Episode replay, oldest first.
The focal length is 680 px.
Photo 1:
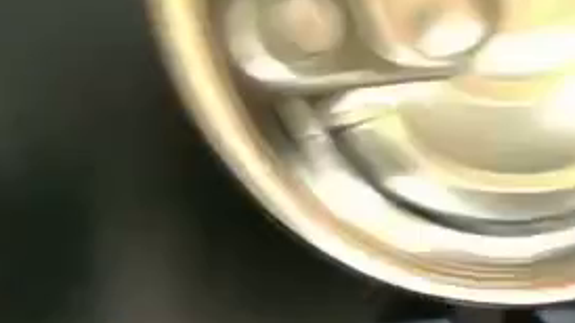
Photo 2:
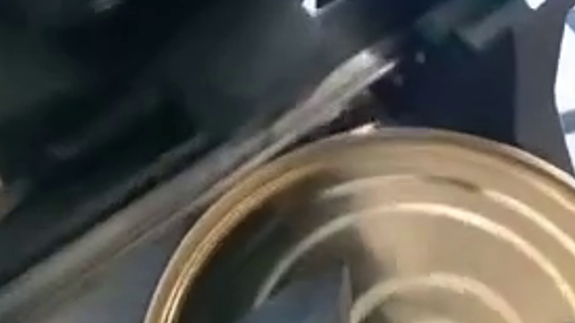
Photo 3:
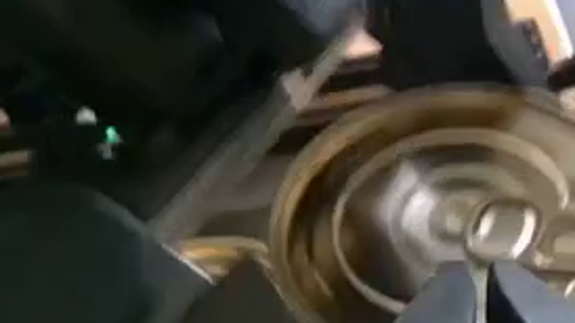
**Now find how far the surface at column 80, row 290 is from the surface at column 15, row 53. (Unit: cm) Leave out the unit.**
6.0

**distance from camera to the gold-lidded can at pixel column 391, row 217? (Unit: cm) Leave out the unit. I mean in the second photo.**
11.7

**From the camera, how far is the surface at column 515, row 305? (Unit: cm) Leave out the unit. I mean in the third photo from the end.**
8.5

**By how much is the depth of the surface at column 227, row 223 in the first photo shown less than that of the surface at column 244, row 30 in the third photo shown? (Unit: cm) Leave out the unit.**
2.6

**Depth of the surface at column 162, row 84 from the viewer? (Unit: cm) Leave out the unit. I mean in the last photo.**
13.8

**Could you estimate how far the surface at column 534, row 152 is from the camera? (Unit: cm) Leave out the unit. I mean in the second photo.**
13.1

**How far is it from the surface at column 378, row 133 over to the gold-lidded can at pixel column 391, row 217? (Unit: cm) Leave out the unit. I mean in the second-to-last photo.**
1.6

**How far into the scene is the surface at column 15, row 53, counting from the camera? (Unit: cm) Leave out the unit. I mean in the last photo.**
14.6

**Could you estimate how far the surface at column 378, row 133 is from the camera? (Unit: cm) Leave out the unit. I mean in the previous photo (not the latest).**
12.2

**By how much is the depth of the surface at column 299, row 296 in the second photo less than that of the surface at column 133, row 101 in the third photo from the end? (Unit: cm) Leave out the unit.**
2.5

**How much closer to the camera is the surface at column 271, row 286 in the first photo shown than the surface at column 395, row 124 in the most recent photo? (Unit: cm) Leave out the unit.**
4.6

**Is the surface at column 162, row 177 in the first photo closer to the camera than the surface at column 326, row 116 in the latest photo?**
yes

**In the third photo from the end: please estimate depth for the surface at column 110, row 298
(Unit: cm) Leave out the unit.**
11.7

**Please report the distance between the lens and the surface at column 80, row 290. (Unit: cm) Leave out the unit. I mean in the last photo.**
10.8

